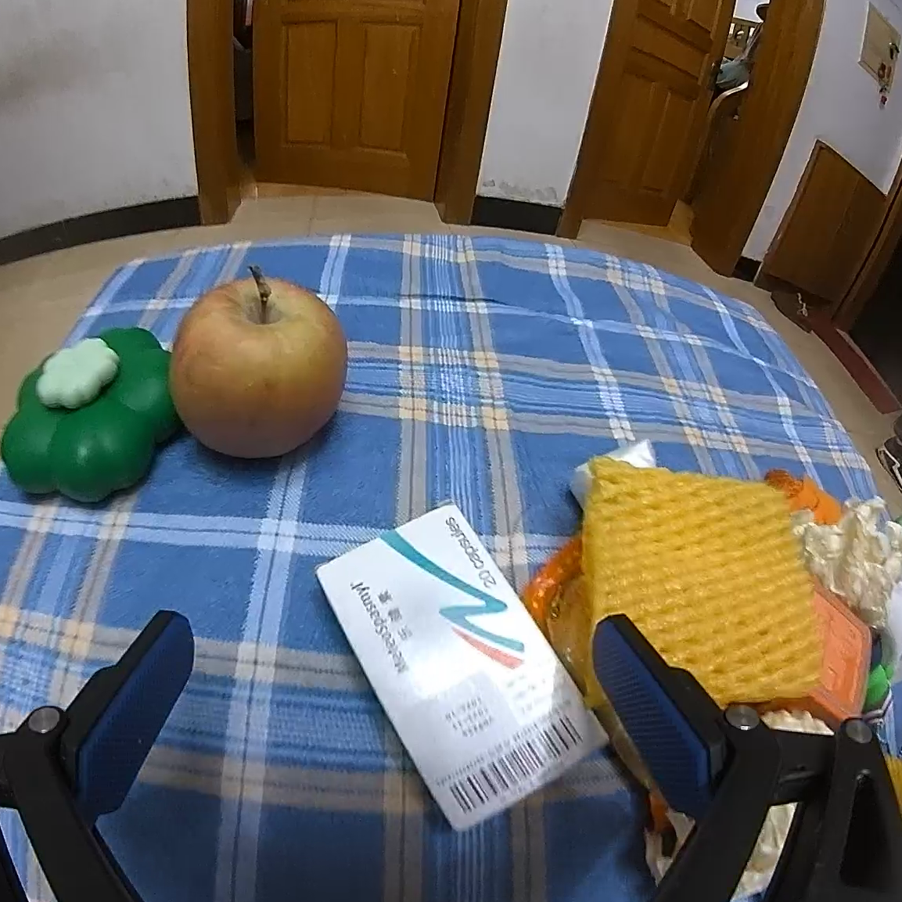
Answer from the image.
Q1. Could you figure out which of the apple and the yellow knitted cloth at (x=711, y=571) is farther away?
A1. the apple

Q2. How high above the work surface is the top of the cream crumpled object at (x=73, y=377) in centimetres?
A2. ~3.7 cm

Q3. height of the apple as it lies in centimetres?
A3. ~5.8 cm

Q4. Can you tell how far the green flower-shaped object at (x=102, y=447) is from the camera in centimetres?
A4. ~15.9 cm

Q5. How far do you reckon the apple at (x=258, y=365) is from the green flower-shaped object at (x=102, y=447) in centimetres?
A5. ~7.2 cm

